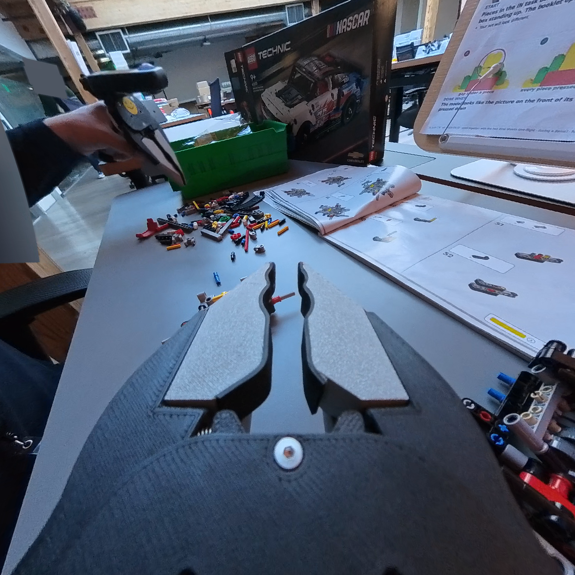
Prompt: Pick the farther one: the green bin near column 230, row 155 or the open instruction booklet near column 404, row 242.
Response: That would be the green bin.

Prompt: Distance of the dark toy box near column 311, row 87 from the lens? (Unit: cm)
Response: It's about 55.0cm away.

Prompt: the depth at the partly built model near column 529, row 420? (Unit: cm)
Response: 11.7cm or so.

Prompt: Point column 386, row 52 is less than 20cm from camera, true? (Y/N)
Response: N

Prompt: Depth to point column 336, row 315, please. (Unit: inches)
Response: Roughly 3.7in.

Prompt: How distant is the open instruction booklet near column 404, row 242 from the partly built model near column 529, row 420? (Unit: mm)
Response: Around 216mm, point to point.

